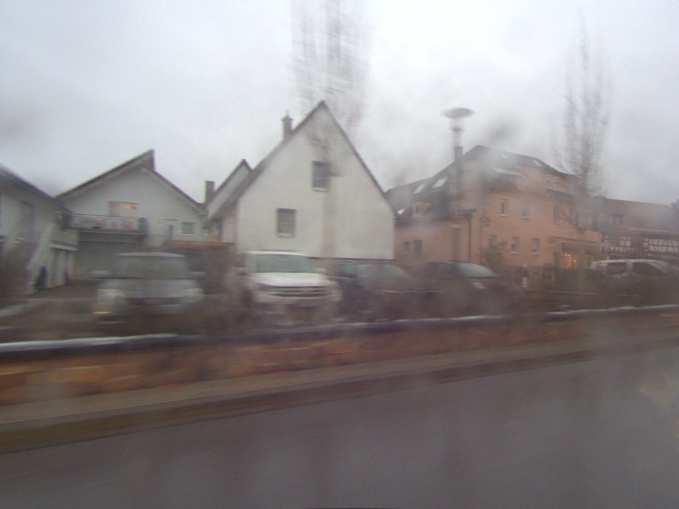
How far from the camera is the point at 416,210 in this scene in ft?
113

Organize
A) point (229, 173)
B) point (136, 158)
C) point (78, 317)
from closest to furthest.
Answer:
point (78, 317) → point (136, 158) → point (229, 173)

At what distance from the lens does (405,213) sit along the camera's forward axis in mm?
36378

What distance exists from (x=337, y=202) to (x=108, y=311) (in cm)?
1683

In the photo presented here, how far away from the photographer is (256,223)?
20.1 m

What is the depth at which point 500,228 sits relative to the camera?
30.0 meters

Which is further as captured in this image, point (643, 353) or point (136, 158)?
point (136, 158)

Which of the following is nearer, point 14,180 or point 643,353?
point 643,353

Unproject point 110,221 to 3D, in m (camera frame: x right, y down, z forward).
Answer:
(-16.65, -2.31, 31.06)

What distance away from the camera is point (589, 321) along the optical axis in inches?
303

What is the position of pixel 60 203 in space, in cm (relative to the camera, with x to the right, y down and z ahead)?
(-1912, -335, 2939)

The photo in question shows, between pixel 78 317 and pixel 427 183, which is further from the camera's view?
pixel 427 183

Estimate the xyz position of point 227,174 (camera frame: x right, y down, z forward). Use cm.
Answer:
(-877, -599, 3312)

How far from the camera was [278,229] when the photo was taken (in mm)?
20761

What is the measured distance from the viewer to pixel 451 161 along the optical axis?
29.6 feet

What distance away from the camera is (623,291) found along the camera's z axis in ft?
31.6

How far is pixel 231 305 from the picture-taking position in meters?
5.51

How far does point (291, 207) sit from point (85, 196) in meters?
18.5

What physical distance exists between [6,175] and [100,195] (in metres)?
13.4

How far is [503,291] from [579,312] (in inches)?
60.8

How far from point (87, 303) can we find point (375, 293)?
151 inches

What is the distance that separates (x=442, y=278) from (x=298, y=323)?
9.37 feet

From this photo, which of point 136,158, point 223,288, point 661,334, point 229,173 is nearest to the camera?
point 223,288
